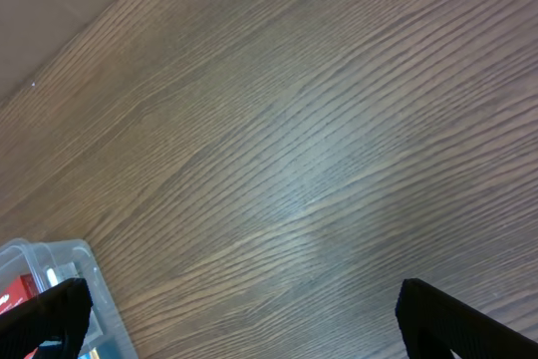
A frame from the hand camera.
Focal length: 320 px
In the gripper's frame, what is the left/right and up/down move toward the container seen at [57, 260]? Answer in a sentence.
To center the container seen at [57, 260] on the tool axis, the gripper moves 22.2 cm to the left and 18.1 cm down.
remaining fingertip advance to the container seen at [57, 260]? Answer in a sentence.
The approach depth from the fingertips to the container seen at [57, 260] is about 23.9 cm.
